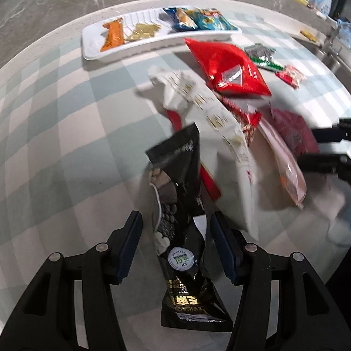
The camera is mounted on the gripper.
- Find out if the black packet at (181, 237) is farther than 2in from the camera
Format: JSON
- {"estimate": true}
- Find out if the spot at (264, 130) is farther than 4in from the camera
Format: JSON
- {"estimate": true}
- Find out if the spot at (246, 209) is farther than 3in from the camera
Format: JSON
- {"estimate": true}
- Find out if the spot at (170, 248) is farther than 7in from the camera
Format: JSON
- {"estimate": false}
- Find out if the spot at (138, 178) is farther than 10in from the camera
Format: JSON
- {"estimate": false}
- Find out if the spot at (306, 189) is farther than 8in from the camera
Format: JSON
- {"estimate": false}
